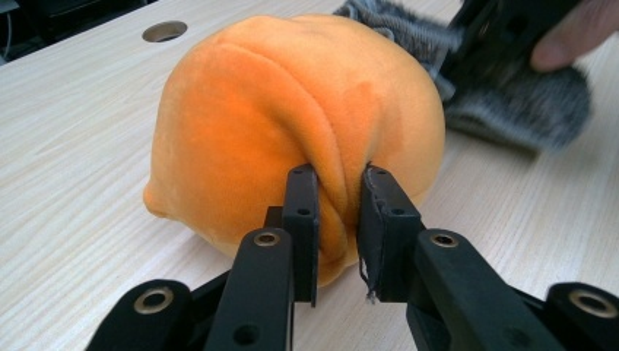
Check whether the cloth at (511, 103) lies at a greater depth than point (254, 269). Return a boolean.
true
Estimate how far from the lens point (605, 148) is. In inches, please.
It's 8.3 inches away.
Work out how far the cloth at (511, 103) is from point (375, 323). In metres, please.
Looks like 0.143 metres.
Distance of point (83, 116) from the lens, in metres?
It's about 0.262 metres away.
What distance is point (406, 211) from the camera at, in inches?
Somewhere near 3.1 inches.
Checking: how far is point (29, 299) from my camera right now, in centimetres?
It's about 16.5 centimetres away.
